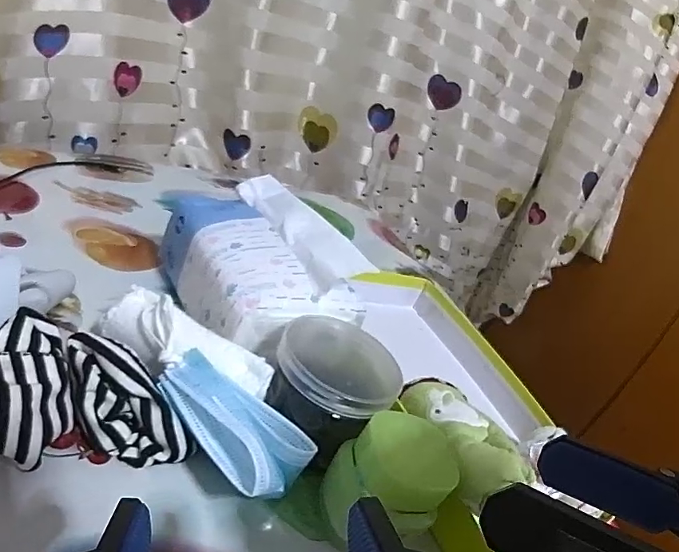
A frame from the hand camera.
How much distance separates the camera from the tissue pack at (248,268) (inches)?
About 11.1 inches
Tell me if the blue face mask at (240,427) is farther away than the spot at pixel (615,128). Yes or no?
No
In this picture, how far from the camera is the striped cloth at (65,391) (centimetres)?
About 18.9 centimetres
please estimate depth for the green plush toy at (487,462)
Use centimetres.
About 23.2 centimetres
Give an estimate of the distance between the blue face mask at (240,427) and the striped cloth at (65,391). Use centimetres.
About 8.2 centimetres
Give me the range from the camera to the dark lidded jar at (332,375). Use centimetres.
About 23.8 centimetres
